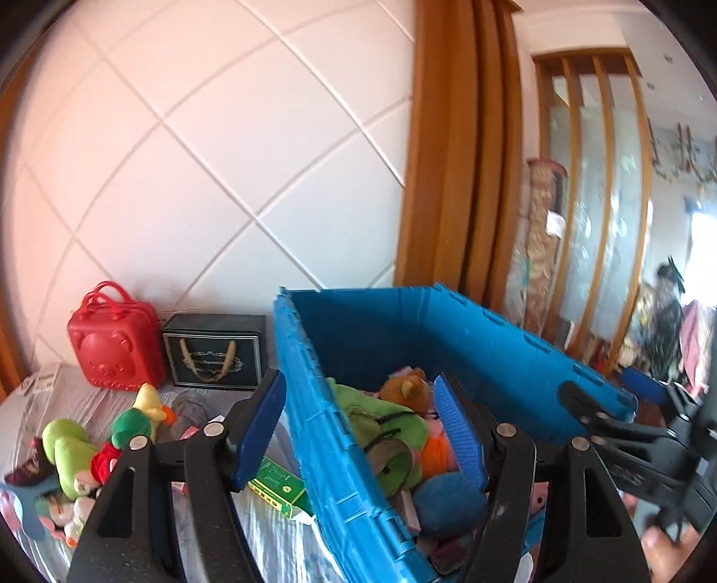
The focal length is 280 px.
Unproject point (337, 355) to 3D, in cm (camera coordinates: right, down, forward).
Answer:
(-4.7, 12.5, 64.8)

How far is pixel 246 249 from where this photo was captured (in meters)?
0.721

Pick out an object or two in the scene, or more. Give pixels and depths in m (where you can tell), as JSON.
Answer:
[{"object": "blue crate", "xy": [381, 332], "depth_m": 0.674}, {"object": "black box", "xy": [215, 354], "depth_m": 0.616}, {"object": "green carton", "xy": [278, 487], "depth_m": 0.370}, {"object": "duck plush", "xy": [144, 413], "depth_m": 0.406}, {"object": "light green plush", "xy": [67, 449]}, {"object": "striped cloth", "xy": [72, 399]}]

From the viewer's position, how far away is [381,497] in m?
0.151

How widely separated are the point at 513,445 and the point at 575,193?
4.905 feet

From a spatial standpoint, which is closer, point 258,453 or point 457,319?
point 258,453

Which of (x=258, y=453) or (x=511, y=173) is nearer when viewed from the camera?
(x=258, y=453)

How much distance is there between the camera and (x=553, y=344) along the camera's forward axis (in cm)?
126.1

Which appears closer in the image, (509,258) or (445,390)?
(445,390)

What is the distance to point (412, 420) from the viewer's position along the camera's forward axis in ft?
1.271

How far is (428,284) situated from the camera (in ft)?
2.903

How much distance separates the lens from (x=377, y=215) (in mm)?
844

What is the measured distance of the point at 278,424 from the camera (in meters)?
0.561

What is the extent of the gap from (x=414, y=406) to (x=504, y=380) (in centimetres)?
19.7

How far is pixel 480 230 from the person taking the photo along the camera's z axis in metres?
0.846

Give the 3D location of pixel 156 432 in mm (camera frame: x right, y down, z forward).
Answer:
(-419, 271, 414)

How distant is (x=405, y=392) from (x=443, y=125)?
30.47 inches

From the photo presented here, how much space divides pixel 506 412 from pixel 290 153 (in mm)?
824
